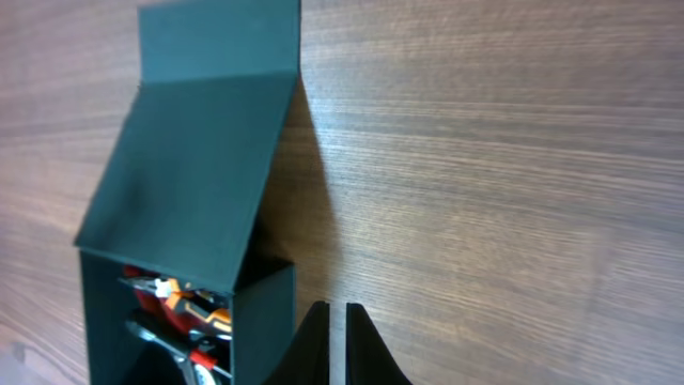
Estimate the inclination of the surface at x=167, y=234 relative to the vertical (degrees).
64°.

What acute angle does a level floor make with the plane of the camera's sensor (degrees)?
26°.

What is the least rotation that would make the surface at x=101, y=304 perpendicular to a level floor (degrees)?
4°.

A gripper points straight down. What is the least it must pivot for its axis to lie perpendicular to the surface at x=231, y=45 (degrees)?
0°.

